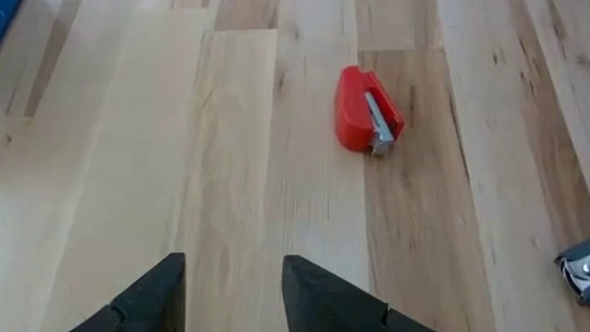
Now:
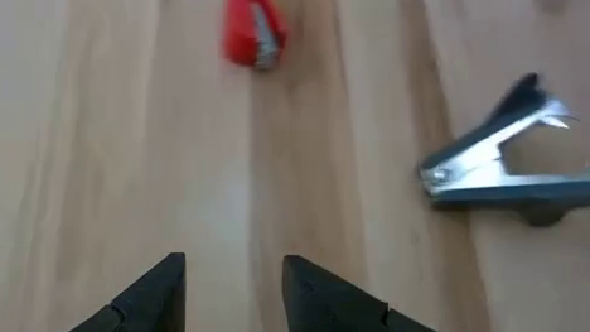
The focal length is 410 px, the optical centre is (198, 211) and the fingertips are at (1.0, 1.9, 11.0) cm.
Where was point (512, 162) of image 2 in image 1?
out of view
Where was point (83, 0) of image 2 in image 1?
[206, 92]
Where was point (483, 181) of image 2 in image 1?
out of view
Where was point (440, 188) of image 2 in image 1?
[589, 283]
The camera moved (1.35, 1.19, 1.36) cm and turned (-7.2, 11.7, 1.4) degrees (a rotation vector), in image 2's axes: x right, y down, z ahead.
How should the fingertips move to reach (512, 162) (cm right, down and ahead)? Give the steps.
Match in image 1: out of view, so can't triangulate
Depth ≈ 17.4 cm
Right of the camera ≈ 13.5 cm
Down from the camera ≈ -2.1 cm
Offset = (right, down, depth) - fingertips = (13.5, -2.1, 17.4) - (1.0, 1.9, 11.0) = (12.5, -4.0, 6.4) cm
Would closing now pinch that exact spot? no
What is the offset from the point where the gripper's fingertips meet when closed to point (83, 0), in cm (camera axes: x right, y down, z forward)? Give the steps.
Match in image 1: (206, 92)
Lens distortion: small
Without the rotation = (206, 92) rotated by (7.2, -11.7, -1.4) degrees = (116, 32)
Disparity in x = 116 - 83 = 33 px
Pixels from centre = 116 - 198 = -82 px
Depth = (focal length × move right - pixels from centre × move ahead) / disparity = (410 × 1.35 - (-82) × 1.36) / 33 = (553.5 - (-111.52)) / 33 = 665.02 / 33 = 20.2 cm
Right of the camera = (x - centre x) × depth / focal length = (83 - 198) × 20.2 / 410 = -5.7 cm
Down from the camera = (y - centre y) × depth / focal length = (0 - 211) × 20.2 / 410 = -10.4 cm
Offset = (right, down, depth) - fingertips = (-5.7, -10.4, 20.2) - (1.0, 1.9, 11.0) = (-6.7, -12.3, 9.2) cm
Would closing now pinch that exact spot? no
